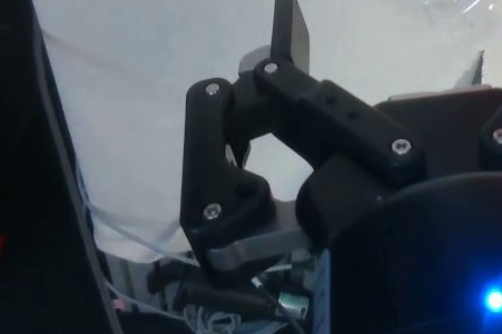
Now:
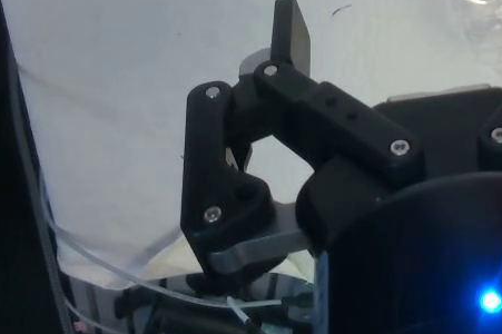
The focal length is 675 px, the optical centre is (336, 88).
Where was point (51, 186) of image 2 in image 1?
[84, 167]
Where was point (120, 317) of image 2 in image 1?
[153, 292]
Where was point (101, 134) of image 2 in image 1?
[124, 116]
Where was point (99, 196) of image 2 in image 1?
[126, 174]
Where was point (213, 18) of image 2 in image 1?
[209, 5]
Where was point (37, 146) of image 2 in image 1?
[69, 129]
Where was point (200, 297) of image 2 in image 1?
hidden
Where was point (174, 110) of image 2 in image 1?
[184, 91]
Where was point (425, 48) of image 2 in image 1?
[396, 23]
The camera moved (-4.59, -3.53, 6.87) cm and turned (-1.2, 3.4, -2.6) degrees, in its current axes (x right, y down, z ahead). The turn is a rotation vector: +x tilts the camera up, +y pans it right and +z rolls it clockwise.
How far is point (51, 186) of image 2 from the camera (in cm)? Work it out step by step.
In image 1: (84, 167)
Lens distortion: small
Without the rotation = (84, 167) rotated by (1.2, -3.4, 2.6) degrees = (35, 142)
Shift in y = 142 − 186 = -44 px
Pixels from centre = 142 − 88 = 54 px
Depth = (focal length × move down − pixels from centre × move ahead) / shift = (675 × (-3.53) − 54 × 6.87) / (-44) = (-2382.75 − 370.98) / (-44) = -2753.73 / (-44) = 62.6 cm
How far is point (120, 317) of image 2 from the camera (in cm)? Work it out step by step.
In image 1: (153, 292)
Lens distortion: small
Without the rotation = (153, 292) rotated by (1.2, -3.4, 2.6) degrees = (102, 271)
Shift in y = 271 − 317 = -46 px
Pixels from centre = 271 − 88 = 183 px
Depth = (focal length × move down − pixels from centre × move ahead) / shift = (675 × (-3.53) − 183 × 6.87) / (-46) = (-2382.75 − 1257.21) / (-46) = -3639.96 / (-46) = 79.1 cm
